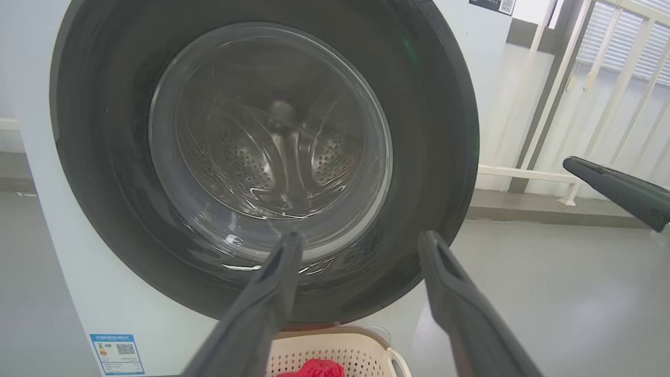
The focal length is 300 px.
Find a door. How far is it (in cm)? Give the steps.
Position in the image: (428, 131)
Opposite edges: (57, 150), (477, 150)
Span in pixels = 477 - 57 = 420 px
Real span ≈ 47.0 cm
Depth = focal length · real span / span in pixels = 300 · 47.0 / 420 = 33.6 cm
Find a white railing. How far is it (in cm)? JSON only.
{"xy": [625, 63], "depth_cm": 139.0}
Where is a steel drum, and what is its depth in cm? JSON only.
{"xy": [255, 162], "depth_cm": 44.0}
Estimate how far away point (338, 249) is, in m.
0.447
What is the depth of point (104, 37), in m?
0.283
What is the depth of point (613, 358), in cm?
73.7
